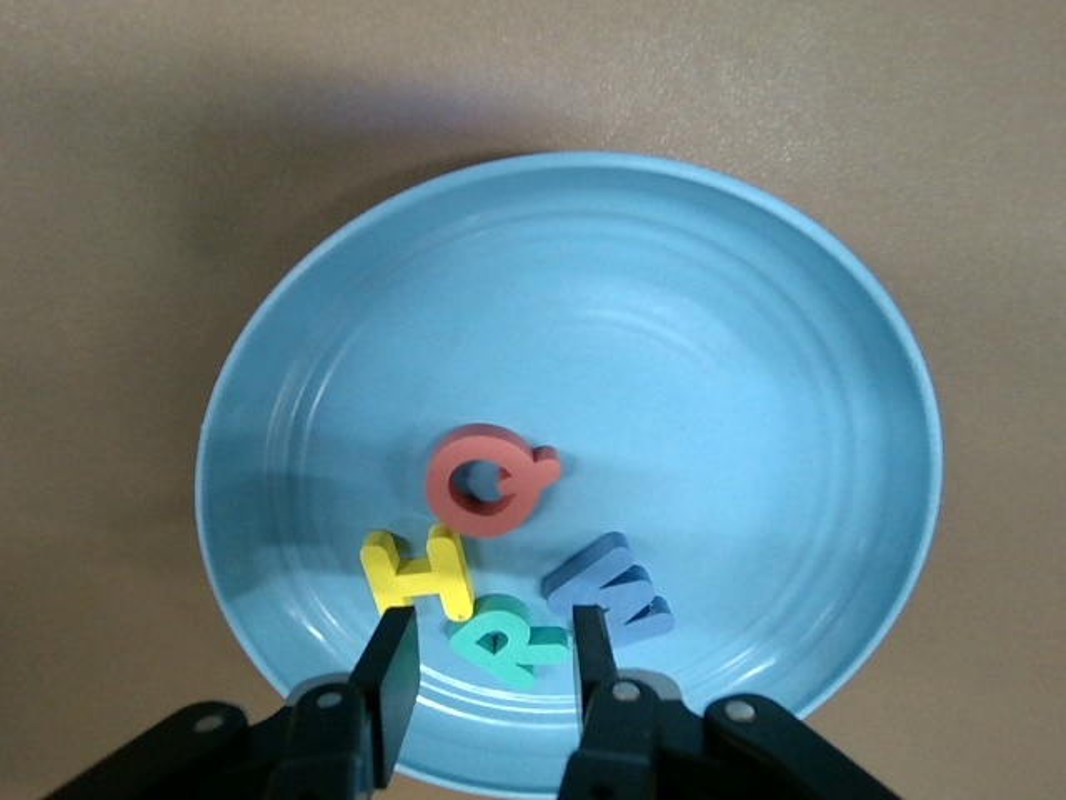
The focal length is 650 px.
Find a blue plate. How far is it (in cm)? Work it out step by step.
Pixel: (638, 312)
Opposite edges: (207, 412), (940, 444)
Apparent size = √((940 - 207)² + (444 - 412)²) = 734 px
Physical size ≈ 18.2 cm
Distance from the camera = focal length · physical size / apparent size = 650 · 18.2 / 734 = 16.1 cm
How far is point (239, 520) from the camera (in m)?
0.172
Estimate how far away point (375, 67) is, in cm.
14.8
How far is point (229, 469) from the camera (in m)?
0.165
